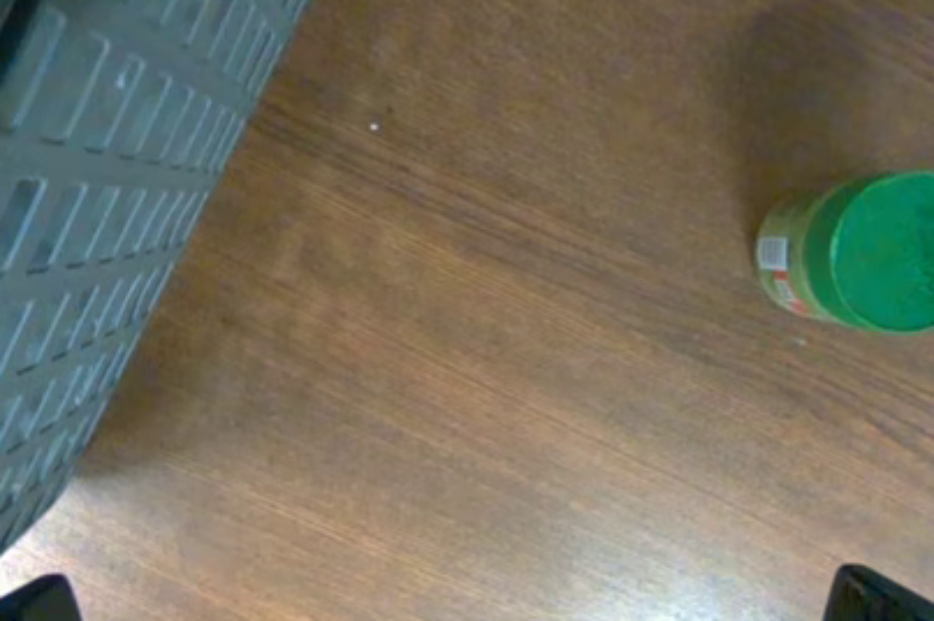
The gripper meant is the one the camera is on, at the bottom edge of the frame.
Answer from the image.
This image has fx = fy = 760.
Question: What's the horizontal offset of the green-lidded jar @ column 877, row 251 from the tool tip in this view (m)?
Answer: 0.169 m to the right.

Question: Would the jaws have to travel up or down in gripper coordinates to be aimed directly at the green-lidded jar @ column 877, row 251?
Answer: Down.

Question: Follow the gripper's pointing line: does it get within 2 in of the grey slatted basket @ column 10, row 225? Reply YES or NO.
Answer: NO.

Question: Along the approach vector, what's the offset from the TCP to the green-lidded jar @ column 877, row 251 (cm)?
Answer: 22.0 cm.

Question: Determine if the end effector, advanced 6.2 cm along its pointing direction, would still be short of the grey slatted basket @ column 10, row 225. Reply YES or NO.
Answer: YES.

